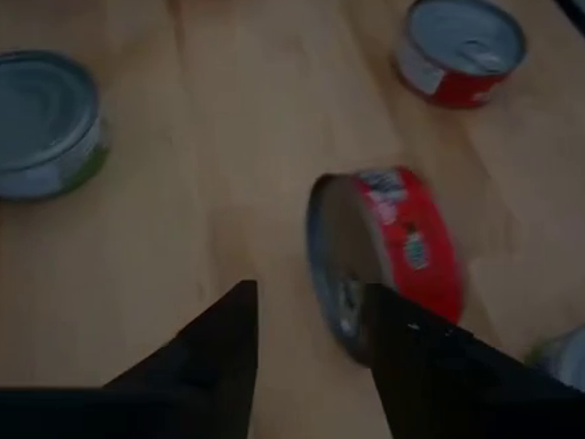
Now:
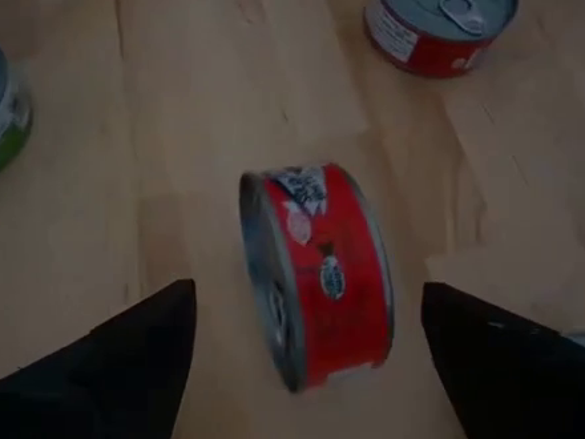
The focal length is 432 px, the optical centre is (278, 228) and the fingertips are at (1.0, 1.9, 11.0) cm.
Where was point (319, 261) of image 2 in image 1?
[404, 238]
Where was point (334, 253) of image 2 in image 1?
[416, 231]
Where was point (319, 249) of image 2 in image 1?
[404, 227]
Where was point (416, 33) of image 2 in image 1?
[443, 70]
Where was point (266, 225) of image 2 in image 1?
[348, 215]
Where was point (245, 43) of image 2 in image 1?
[291, 78]
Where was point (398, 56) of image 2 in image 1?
[425, 90]
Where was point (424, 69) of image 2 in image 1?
[448, 102]
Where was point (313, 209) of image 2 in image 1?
[394, 197]
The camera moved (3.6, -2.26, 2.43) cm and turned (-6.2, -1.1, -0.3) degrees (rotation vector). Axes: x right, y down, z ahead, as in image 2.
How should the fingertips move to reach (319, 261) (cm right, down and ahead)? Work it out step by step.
In image 1: (404, 238)
Lens distortion: small
Without the rotation = (404, 238) rotated by (6.2, 1.1, 0.3) degrees = (414, 192)
Shift in x = 414 − 319 = 95 px
Pixels from centre = 414 − 278 = 136 px
Depth = (focal length × move right − pixels from centre × move ahead) / shift = (432 × 3.6 − 136 × 2.43) / 95 = (1555.2 − 330.48) / 95 = 1224.72 / 95 = 12.9 cm
Right of the camera = (x − centre x) × depth / focal length = (319 − 278) × 12.9 / 432 = 1.2 cm
Down from the camera = (y − centre y) × depth / focal length = (261 − 228) × 12.9 / 432 = 1.0 cm
Offset = (right, down, depth) − fingertips = (1.2, 1.0, 12.9) − (1.0, 1.9, 11.0) = (0.2, -0.9, 1.9) cm
Between the fingers? no
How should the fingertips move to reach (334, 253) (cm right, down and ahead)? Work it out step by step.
In image 1: (416, 231)
Lens distortion: small
Without the rotation = (416, 231) rotated by (6.2, 1.1, 0.3) degrees = (426, 185)
Shift in x = 426 − 334 = 92 px
Pixels from centre = 426 − 278 = 148 px
Depth = (focal length × move right − pixels from centre × move ahead) / shift = (432 × 3.6 − 148 × 2.43) / 92 = (1555.2 − 359.64) / 92 = 1195.56 / 92 = 13.0 cm
Right of the camera = (x − centre x) × depth / focal length = (334 − 278) × 13.0 / 432 = 1.7 cm
Down from the camera = (y − centre y) × depth / focal length = (253 − 228) × 13.0 / 432 = 0.8 cm
Offset = (right, down, depth) − fingertips = (1.7, 0.8, 13.0) − (1.0, 1.9, 11.0) = (0.7, -1.1, 2.0) cm
Between the fingers? no
